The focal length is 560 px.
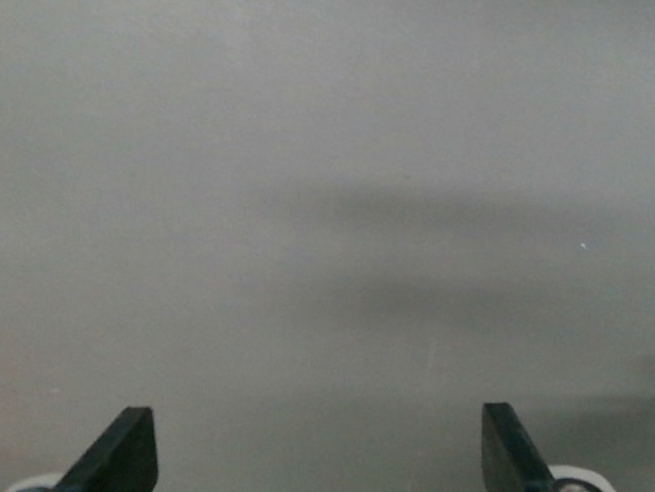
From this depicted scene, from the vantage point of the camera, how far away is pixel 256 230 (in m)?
0.529

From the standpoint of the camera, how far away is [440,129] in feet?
1.646

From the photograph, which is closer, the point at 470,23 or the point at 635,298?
the point at 470,23

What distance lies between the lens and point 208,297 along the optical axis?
0.548 metres

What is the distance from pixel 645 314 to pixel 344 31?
0.415 m

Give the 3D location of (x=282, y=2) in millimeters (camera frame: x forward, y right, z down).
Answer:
(467, -38, -205)

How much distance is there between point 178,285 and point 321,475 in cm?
26.0

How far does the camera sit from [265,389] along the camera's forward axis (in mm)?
581

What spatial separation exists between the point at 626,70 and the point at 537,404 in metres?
0.348

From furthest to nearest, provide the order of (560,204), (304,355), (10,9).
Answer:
(304,355), (560,204), (10,9)

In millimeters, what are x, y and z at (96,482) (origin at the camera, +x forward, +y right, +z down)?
(121, -48, 50)

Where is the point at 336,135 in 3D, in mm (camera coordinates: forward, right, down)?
(502, 8, -100)

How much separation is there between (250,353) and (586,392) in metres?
0.358

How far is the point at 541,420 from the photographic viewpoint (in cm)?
59.9

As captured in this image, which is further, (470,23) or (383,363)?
(383,363)

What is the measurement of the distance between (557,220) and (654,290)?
0.134 m

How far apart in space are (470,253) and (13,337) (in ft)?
1.477

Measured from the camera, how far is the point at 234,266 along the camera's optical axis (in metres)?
0.539

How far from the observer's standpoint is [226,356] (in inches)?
22.35

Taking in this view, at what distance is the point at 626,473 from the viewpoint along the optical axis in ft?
2.046

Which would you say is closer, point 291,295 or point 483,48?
point 483,48

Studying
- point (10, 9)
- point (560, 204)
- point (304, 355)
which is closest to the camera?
point (10, 9)

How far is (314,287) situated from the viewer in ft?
1.794
